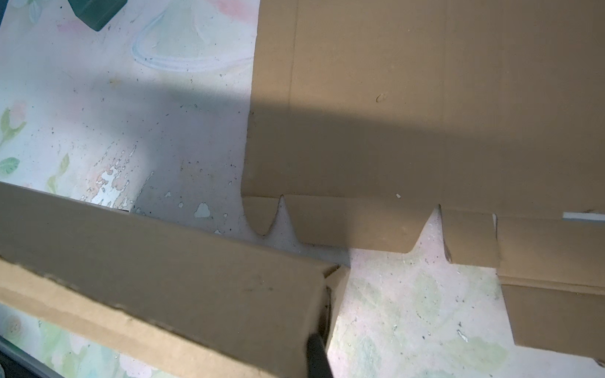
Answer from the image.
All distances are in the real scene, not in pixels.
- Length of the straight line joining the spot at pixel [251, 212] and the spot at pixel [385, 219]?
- 0.146 m
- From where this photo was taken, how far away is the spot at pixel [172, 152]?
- 0.327 m from the camera.
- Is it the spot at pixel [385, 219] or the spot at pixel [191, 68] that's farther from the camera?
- The spot at pixel [191, 68] sits farther back.
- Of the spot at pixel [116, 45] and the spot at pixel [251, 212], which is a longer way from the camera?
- The more distant is the spot at pixel [116, 45].
